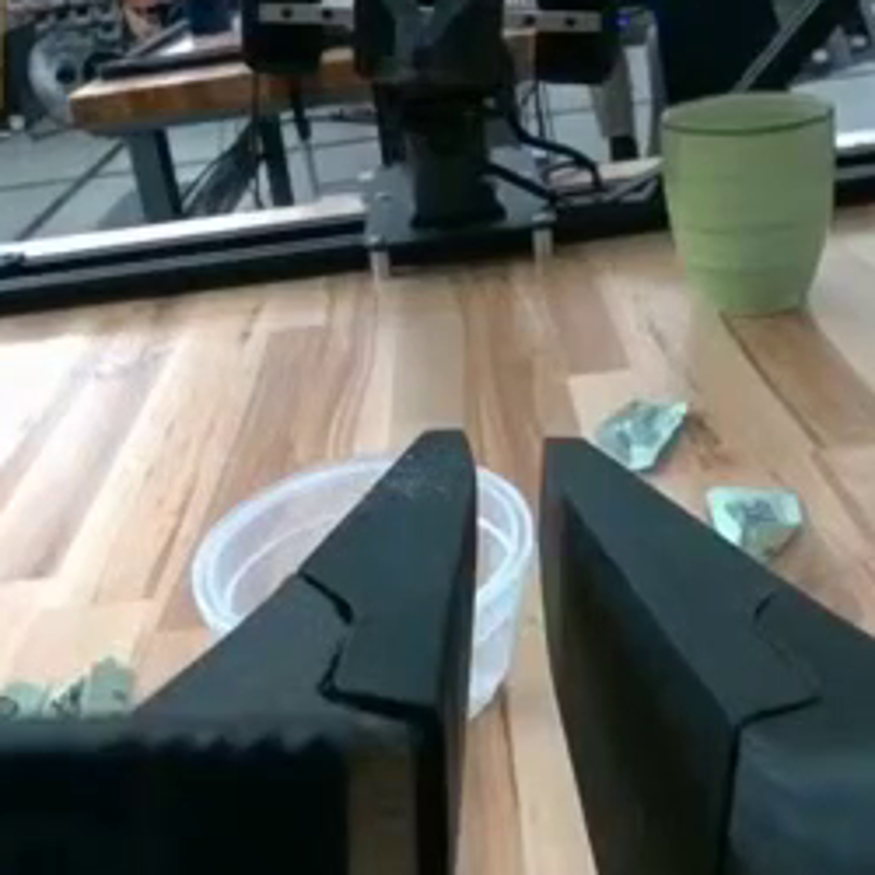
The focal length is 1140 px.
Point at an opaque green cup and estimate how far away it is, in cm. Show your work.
Position in the image: (743, 138)
Opposite edges: (749, 96), (749, 313)
Size in the image = 313 − 96 = 217 px
Physical size ≈ 11.5 cm
Depth = focal length × physical size / size in the image = 1140 × 11.5 / 217 = 60.4 cm
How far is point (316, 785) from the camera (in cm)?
3.6
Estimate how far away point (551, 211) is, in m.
0.749
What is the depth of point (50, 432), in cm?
59.8
